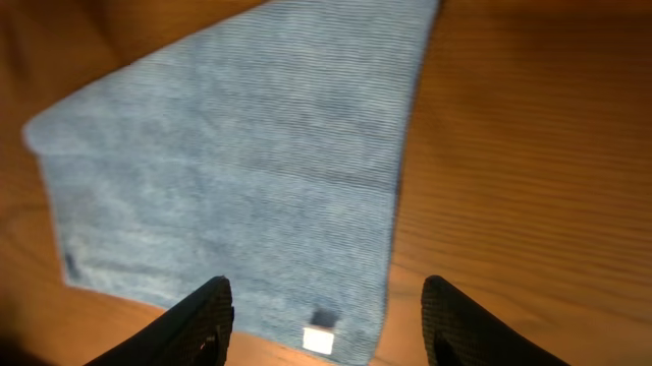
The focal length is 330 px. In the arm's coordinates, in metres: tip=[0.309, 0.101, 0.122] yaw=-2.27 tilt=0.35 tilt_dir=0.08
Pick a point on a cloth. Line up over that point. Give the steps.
Cloth: at (220, 153)
Where the gripper would land: (372, 198)
Gap right in the image ≈ -0.111 m
Gap up in the image ≈ 0.028 m
Image right, in the arm's axes = (cos(yaw), sin(yaw)) = (cos(-2.27), sin(-2.27)) = (-0.644, -0.765)
Image up, in the arm's axes = (-sin(yaw), cos(yaw)) = (0.765, -0.644)
Move = gap right × image right + gap up × image up = -0.111 × (-0.644, -0.765) + 0.028 × (0.765, -0.644) = (0.093, 0.067) m
Target = tip + move = (0.309, 0.101) + (0.093, 0.067) = (0.402, 0.168) m
Distance to move = √(0.093² + 0.067²) = 0.115 m
Lined up already (within 0.02 m)? 0.115 ≥ 0.02, so no
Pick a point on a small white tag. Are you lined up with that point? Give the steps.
Small white tag: at (318, 337)
Where the gripper would land: (372, 198)
Gap right in the image ≈ -0.039 m
Gap up in the image ≈ -0.114 m
Image right, in the arm's axes = (cos(yaw), sin(yaw)) = (cos(-2.27), sin(-2.27)) = (-0.644, -0.765)
Image up, in the arm's axes = (-sin(yaw), cos(yaw)) = (0.765, -0.644)
Move = gap right × image right + gap up × image up = -0.039 × (-0.644, -0.765) + (-0.114) × (0.765, -0.644) = (-0.062, 0.103) m
Target = tip + move = (0.309, 0.101) + (-0.062, 0.103) = (0.247, 0.204) m
Distance to move = √((-0.062)² + 0.103²) = 0.120 m
Lined up (within 0.02 m)? 0.120 ≥ 0.02, so no
